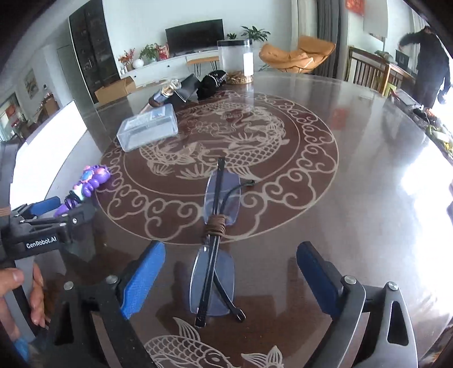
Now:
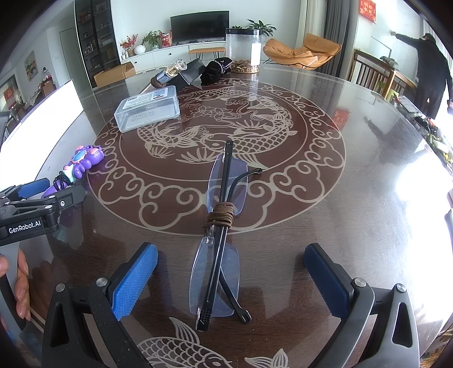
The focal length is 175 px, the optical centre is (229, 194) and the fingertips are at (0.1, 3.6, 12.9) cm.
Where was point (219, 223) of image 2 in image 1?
[213, 233]
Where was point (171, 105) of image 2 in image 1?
[169, 123]
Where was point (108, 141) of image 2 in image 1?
[113, 160]
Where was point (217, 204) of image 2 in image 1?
[210, 216]
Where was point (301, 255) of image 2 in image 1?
[293, 258]
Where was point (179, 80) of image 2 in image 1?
[175, 98]
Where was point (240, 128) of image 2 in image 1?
[234, 142]
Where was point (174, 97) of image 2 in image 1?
[171, 116]
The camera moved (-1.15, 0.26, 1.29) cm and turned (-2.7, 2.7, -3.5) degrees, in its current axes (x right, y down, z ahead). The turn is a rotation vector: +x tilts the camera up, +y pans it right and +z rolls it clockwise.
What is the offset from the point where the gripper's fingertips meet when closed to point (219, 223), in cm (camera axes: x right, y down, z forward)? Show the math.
Match in image 1: (213, 233)
Lens distortion: small
Corrected for the turn = (213, 233) rotated by (2.7, -2.7, 3.5) degrees = (203, 223)
Parallax in x = 203 - 219 = -16 px
Pixels from centre = 203 - 229 = -26 px
Depth = (focal length * move right - pixels from centre * move ahead) / parallax = (175 * (-1.15) - (-26) * 1.29) / (-16) = (-201.25 - (-33.54)) / (-16) = -167.71 / (-16) = 10.5 cm
Right of the camera = (x - centre x) * depth / focal length = (219 - 229) * 10.5 / 175 = -0.6 cm
Down from the camera = (y - centre y) * depth / focal length = (223 - 194) * 10.5 / 175 = 1.7 cm
From the fingertips = (right, down, depth) - fingertips = (-0.6, 1.7, 10.5) - (0.1, 3.6, 12.9) = (-0.7, -1.9, -2.4) cm
Between the fingers? no
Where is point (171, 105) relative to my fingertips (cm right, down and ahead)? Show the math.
Match in image 1: (169, 123)
Lens distortion: too large to triangulate
Depth: about 19.4 cm
Right of the camera: about -7.5 cm
Down from the camera: about -11.4 cm
From the fingertips = (right, down, depth) - fingertips = (-7.5, -11.4, 19.4) - (0.1, 3.6, 12.9) = (-7.6, -15.0, 6.5) cm
Between the fingers? no
